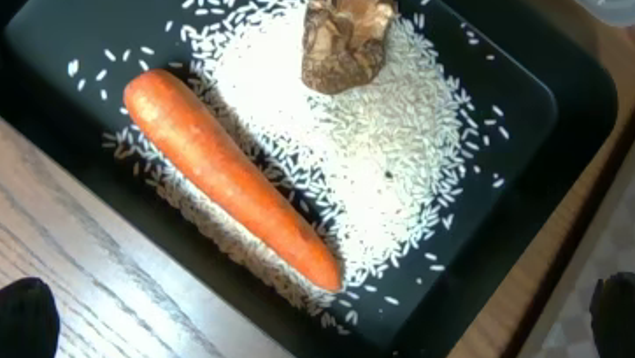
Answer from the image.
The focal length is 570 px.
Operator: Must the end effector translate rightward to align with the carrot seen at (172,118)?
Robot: no
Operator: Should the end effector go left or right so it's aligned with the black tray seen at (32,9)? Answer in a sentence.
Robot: Relative to my fingers, the black tray seen at (32,9) is on my left.
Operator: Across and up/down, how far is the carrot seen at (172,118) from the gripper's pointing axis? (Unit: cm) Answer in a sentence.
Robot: The sideways and vertical offset from the gripper's axis to the carrot seen at (172,118) is 6.8 cm to the left and 4.5 cm down.
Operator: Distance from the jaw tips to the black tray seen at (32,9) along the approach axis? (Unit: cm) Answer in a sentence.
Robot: Along the tool axis, the black tray seen at (32,9) sits beyond the tool tip by 20.5 cm.
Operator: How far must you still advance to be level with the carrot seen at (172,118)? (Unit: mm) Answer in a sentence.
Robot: Along where the gripper points, the separation between its tips and the carrot seen at (172,118) is 153 mm.
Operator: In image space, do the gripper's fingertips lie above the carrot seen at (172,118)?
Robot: No.
